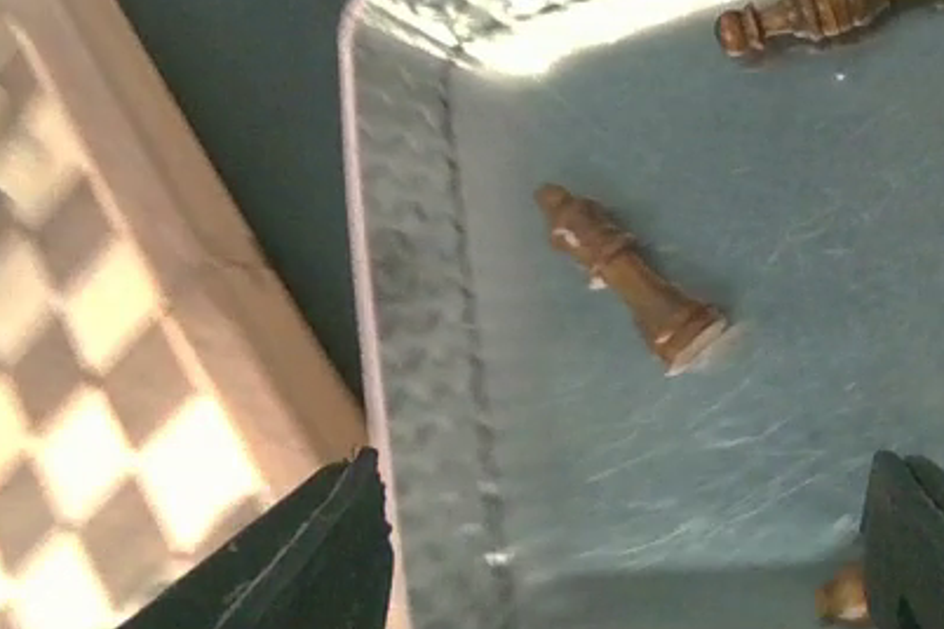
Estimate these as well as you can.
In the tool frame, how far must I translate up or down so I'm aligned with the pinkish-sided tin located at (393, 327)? down: 0.047 m
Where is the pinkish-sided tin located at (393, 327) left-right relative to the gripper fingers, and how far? left: 0.051 m
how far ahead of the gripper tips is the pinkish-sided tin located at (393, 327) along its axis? 0.100 m
